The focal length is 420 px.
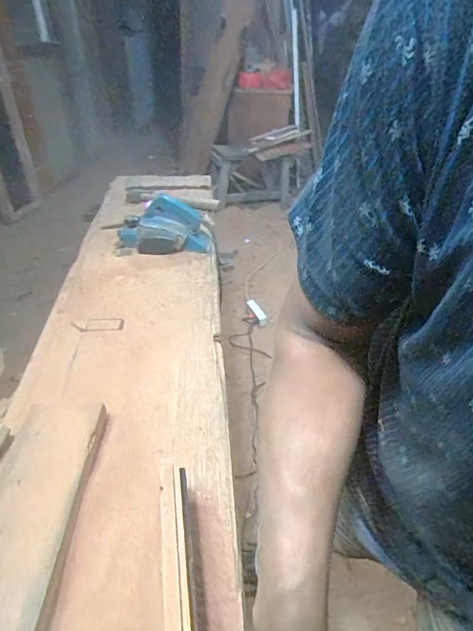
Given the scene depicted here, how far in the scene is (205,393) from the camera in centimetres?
84.3

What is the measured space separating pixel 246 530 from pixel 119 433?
693 millimetres

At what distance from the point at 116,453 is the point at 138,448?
39 mm

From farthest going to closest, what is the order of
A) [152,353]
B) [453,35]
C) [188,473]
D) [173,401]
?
[152,353]
[173,401]
[188,473]
[453,35]

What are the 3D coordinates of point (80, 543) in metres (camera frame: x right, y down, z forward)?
(-0.212, 0.310, 0.568)

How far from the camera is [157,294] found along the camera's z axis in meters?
1.079

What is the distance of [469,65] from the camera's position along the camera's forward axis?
0.160 meters

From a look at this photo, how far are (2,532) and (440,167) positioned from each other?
0.645 m

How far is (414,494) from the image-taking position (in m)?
0.327

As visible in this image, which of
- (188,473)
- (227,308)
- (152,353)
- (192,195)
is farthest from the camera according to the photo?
(227,308)

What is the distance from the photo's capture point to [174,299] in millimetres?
1072

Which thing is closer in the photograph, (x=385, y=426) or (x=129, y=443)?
(x=385, y=426)

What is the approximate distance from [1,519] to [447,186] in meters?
0.647

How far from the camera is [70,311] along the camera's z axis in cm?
99.2

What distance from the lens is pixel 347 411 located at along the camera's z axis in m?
0.333

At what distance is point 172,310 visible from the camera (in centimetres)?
103.5

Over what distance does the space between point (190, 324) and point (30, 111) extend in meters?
2.106

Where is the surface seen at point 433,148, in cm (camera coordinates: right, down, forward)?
(8.7, -7.4, 18.5)

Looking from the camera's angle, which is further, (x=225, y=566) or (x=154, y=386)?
(x=154, y=386)

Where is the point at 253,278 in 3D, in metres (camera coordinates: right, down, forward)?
(0.111, -0.242, 2.723)

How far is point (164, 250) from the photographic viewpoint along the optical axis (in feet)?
4.010

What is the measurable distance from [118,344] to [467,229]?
82.9 centimetres
